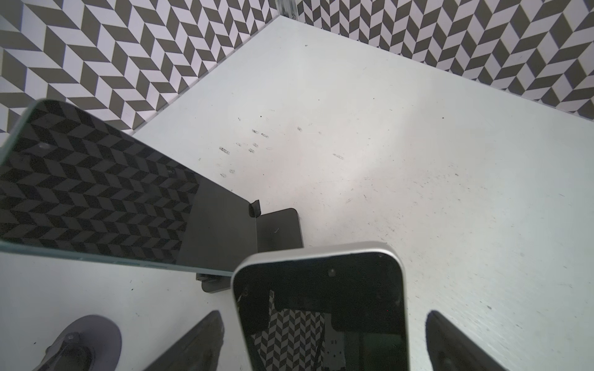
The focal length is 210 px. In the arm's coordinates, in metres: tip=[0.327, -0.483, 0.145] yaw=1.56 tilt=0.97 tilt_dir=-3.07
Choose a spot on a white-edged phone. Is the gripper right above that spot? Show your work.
White-edged phone: pixel (321, 289)
Spot straight below the gripper: (317, 322)
Gap right in the picture ≈ 0.003 m
Gap up in the picture ≈ 0.012 m
Picture right, in the arm's axes = (cos(yaw), sin(yaw)) = (cos(1.56), sin(1.56)) = (0.011, 1.000)
Picture up, in the arm's axes = (-sin(yaw), cos(yaw)) = (-1.000, 0.011)
Move = gap right × picture right + gap up × picture up = 0.003 × (0.011, 1.000) + 0.012 × (-1.000, 0.011) = (-0.012, 0.003) m
New position = tip + move = (0.327, -0.483) + (-0.012, 0.003) = (0.315, -0.480) m
Distance to move = √((-0.012)² + 0.003²) = 0.012 m
Lined up (within 0.02 m)? 0.012 < 0.02, so yes
